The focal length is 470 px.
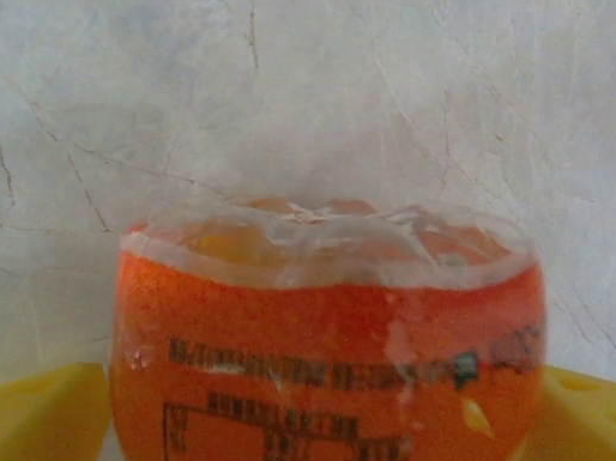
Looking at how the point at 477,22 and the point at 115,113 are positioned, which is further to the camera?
the point at 477,22

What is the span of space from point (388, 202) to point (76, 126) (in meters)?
0.073

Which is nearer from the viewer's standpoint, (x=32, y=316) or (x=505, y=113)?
(x=32, y=316)

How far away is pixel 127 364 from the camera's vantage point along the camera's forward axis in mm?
55

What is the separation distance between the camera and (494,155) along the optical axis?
13.1 centimetres

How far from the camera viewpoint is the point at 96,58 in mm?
87

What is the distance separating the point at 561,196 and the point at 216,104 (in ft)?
0.354

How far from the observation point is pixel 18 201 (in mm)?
86

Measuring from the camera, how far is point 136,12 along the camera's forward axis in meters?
0.089

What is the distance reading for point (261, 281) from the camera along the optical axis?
0.049 m

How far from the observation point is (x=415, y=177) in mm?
121

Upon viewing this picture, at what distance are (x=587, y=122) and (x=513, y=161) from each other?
0.106 feet

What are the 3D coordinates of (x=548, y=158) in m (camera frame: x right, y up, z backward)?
(0.071, 0.021, -0.139)

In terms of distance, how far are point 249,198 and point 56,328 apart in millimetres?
47

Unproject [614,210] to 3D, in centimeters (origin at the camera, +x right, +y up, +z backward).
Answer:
(10.0, 0.7, -15.5)

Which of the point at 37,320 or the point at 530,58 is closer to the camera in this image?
the point at 37,320

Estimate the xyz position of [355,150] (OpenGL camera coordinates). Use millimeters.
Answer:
(11, 19, -113)

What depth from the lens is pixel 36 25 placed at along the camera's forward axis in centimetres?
8.2

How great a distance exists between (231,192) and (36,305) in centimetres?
4.4

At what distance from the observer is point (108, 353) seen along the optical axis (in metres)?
0.096

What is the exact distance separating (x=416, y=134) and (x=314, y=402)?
88mm
